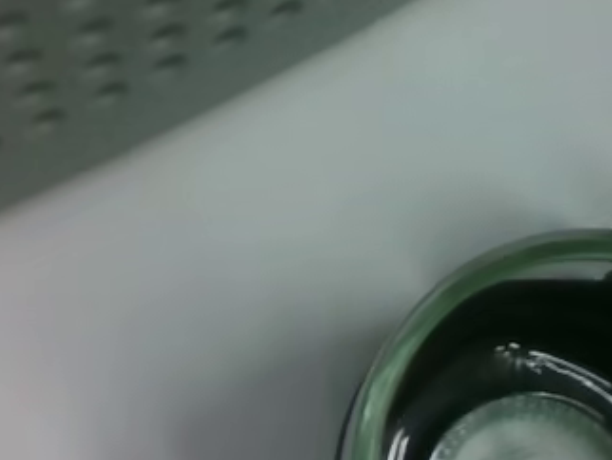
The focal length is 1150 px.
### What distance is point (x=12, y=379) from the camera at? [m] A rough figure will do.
0.20

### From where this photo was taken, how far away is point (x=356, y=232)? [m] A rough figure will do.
0.22

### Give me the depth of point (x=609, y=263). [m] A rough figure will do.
0.17

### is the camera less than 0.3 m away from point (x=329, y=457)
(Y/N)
Y

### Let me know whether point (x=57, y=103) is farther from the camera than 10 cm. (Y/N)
Y

